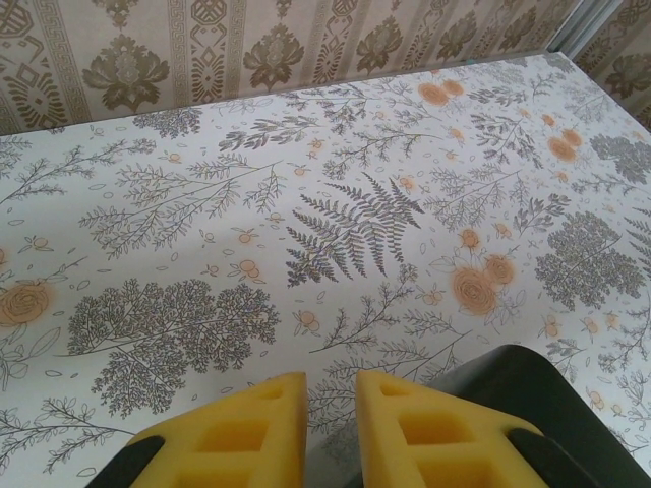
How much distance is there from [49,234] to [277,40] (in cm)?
26.4

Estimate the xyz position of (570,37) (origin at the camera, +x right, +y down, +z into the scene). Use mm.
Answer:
(404, -348, 657)

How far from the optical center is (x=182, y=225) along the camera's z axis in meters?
0.303

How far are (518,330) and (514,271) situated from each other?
6.0 cm

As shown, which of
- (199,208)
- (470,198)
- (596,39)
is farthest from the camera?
(596,39)

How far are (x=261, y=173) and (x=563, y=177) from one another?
362 millimetres

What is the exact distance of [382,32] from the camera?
1.468 feet

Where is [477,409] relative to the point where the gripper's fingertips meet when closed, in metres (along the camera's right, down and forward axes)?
(0.026, -0.004, -0.020)

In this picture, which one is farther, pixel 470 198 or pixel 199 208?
pixel 470 198

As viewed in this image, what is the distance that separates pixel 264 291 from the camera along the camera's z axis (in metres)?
0.293

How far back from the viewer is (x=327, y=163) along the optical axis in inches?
14.88

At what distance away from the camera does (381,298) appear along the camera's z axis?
317 millimetres

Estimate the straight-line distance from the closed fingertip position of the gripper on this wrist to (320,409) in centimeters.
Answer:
18.3

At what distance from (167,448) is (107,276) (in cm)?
24.2

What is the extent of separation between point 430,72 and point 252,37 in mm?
252

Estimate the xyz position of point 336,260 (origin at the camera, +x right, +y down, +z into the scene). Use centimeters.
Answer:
(0.6, 1.3, 32.4)

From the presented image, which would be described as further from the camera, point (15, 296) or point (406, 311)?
point (406, 311)

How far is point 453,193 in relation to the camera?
404 mm

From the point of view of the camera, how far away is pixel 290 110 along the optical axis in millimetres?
401

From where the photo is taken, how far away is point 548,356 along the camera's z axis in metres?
0.332

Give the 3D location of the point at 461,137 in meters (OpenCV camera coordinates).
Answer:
(0.153, -0.124, 0.457)

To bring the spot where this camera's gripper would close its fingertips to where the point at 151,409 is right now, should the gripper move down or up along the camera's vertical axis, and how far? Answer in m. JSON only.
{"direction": "down", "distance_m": 0.064}

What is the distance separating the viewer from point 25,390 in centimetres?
22.3

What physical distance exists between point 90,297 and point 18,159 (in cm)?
13.0

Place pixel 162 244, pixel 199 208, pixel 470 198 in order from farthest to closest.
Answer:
1. pixel 470 198
2. pixel 199 208
3. pixel 162 244

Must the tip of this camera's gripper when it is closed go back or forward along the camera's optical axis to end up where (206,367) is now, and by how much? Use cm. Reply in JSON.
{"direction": "forward", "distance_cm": 16.1}

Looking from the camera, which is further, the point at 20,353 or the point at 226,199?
the point at 226,199
